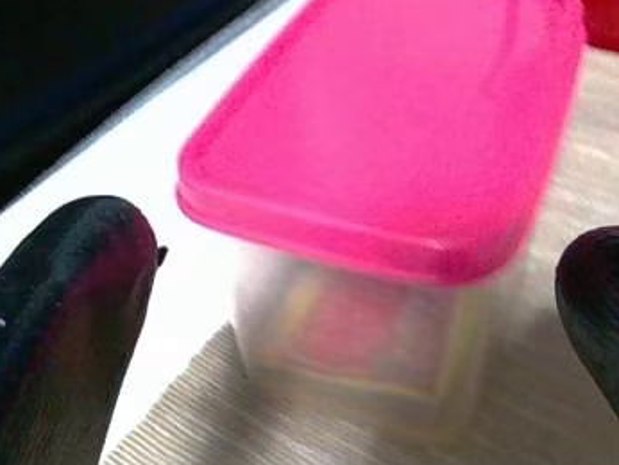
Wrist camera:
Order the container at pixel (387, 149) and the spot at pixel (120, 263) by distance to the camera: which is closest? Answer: the spot at pixel (120, 263)
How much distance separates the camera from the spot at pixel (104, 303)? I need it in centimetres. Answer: about 8.3cm
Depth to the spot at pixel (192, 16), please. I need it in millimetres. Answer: about 474mm
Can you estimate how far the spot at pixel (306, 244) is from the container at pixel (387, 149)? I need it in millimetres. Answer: about 24mm
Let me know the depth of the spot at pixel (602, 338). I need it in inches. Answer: about 3.6in
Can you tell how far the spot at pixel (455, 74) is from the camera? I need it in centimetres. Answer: about 14.5cm
